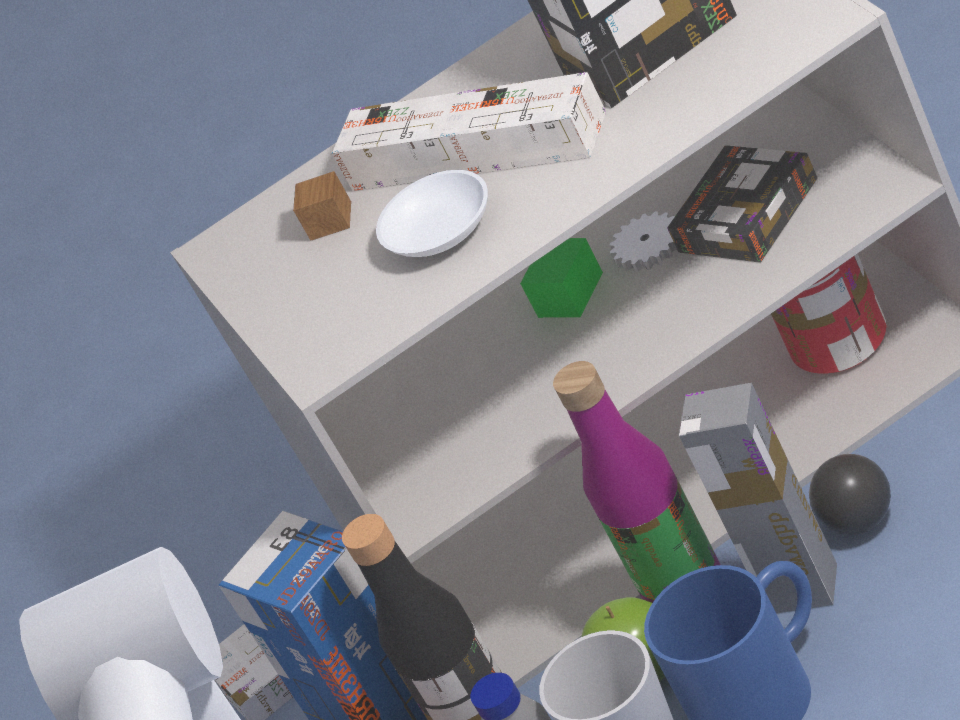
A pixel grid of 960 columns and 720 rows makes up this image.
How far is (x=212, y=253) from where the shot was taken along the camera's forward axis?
6.696 feet

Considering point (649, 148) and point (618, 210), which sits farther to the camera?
point (618, 210)

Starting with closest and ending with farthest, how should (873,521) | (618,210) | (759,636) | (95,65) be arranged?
(759,636) → (873,521) → (618,210) → (95,65)

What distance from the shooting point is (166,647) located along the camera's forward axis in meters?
1.509

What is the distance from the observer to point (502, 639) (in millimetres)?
2094

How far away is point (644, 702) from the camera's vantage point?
186.4 cm

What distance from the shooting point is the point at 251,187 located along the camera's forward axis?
2.660 metres

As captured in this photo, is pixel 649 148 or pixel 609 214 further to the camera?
pixel 609 214

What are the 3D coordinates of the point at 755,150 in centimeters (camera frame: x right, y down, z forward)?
(19.8, -15.1, 209.1)

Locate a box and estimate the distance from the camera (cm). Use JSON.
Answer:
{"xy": [317, 623], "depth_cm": 193.0}

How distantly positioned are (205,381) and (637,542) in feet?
2.019

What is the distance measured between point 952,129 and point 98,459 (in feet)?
2.492

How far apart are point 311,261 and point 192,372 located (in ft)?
1.726

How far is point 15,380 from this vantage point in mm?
2587

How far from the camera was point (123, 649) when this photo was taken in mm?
1509

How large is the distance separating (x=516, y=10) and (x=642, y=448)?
84.8 cm

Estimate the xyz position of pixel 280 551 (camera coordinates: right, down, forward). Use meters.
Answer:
(-0.134, 0.129, 1.959)

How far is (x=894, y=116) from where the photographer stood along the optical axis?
2.025m
